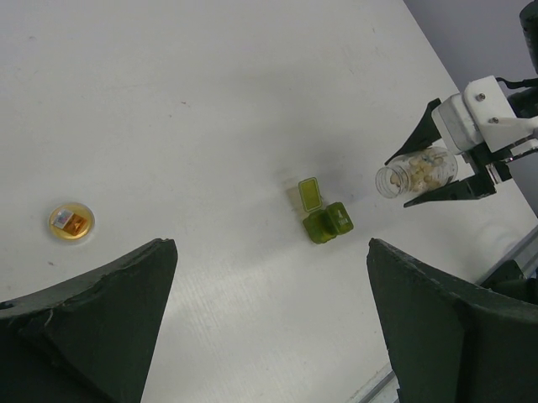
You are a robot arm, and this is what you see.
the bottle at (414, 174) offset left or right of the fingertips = Right 15.1 cm
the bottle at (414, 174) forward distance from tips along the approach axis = 16.7 cm
